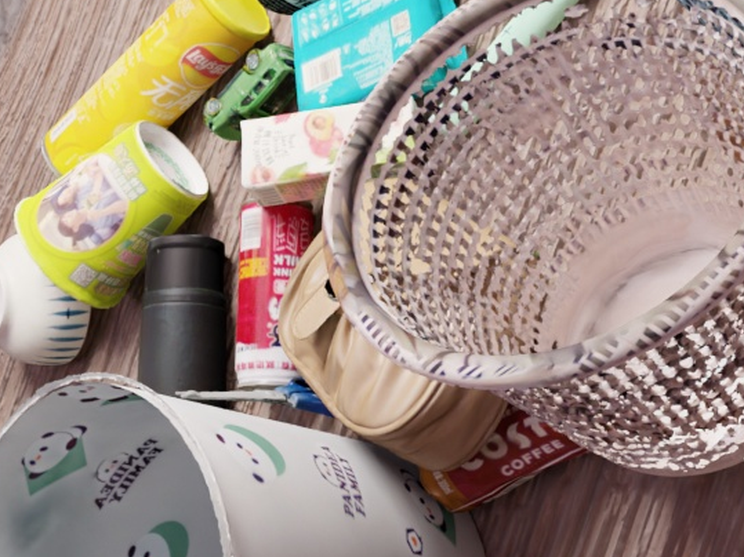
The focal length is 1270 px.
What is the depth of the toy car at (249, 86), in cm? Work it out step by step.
Edges: (292, 48), (218, 136)
Real size ≈ 8.8 cm
Size in the image = sqrt((292 - 218)^2 + (136 - 48)^2) = 115 px
Distance = focal length * real size / size in the image = 1270 * 8.8 / 115 = 97.2 cm
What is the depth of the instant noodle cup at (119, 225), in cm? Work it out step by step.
Edges: (41, 270), (192, 153)
Real size ≈ 15.0 cm
Size in the image = sqrt((192 - 41)^2 + (270 - 153)^2) = 191 px
Distance = focal length * real size / size in the image = 1270 * 15.0 / 191 = 99.7 cm
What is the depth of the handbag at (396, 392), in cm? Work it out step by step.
Edges: (288, 280), (475, 454)
Real size ≈ 15.5 cm
Size in the image = sqrt((475 - 288)^2 + (454 - 280)^2) = 255 px
Distance = focal length * real size / size in the image = 1270 * 15.5 / 255 = 77.2 cm
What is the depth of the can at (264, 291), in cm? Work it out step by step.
Edges: (277, 205), (266, 387)
Real size ≈ 13.0 cm
Size in the image = sqrt((277 - 266)^2 + (387 - 205)^2) = 182 px
Distance = focal length * real size / size in the image = 1270 * 13.0 / 182 = 90.7 cm
